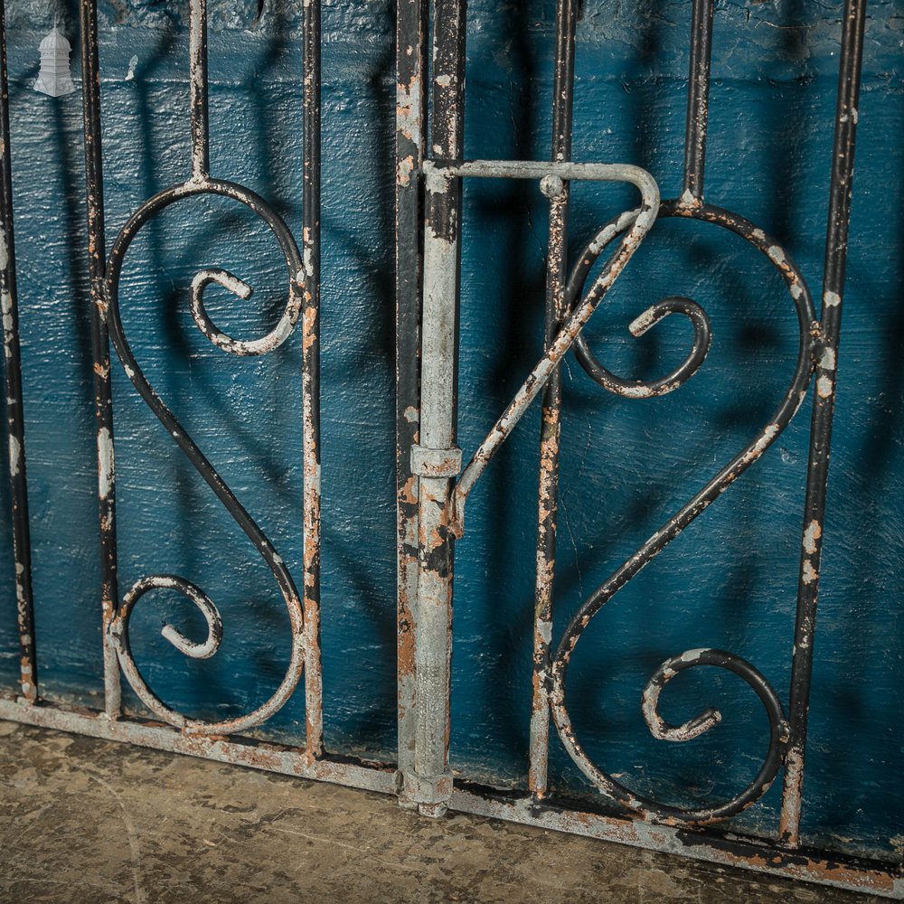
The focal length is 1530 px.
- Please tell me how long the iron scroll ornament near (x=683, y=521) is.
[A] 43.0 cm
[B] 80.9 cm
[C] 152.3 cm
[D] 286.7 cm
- [A]
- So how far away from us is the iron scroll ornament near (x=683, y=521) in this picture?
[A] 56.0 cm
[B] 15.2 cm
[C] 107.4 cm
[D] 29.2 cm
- [C]
